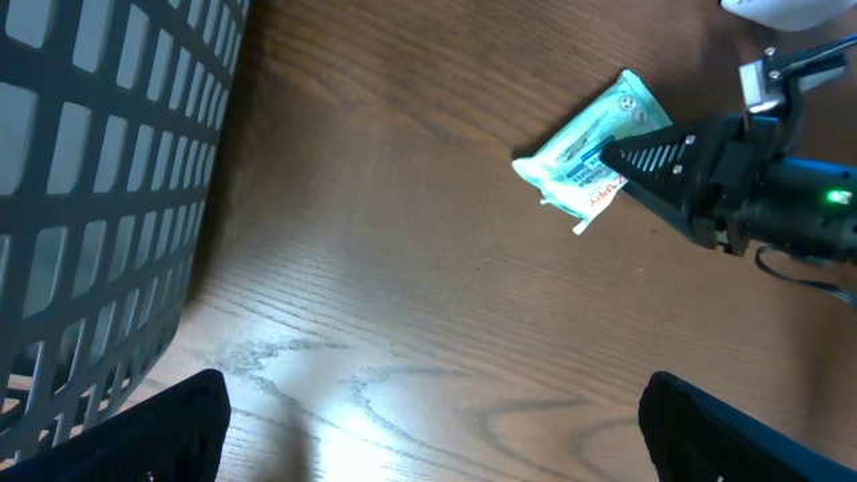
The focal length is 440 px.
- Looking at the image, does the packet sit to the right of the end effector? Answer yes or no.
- yes
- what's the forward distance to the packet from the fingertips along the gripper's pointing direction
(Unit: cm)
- roughly 25.7 centimetres
